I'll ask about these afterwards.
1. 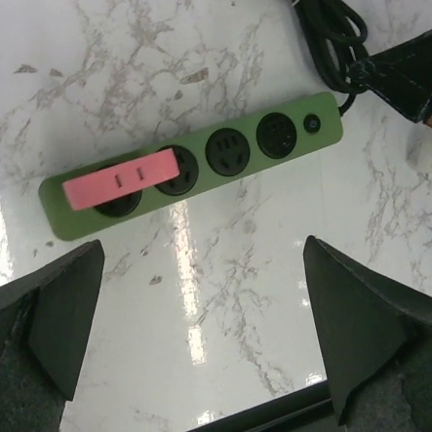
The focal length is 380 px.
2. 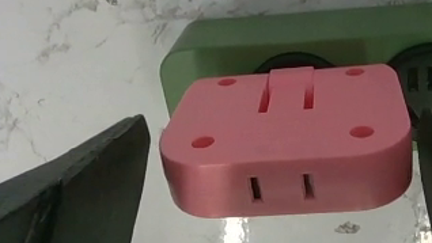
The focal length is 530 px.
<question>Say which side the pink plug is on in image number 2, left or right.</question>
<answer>right</answer>
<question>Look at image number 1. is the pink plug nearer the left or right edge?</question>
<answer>left</answer>
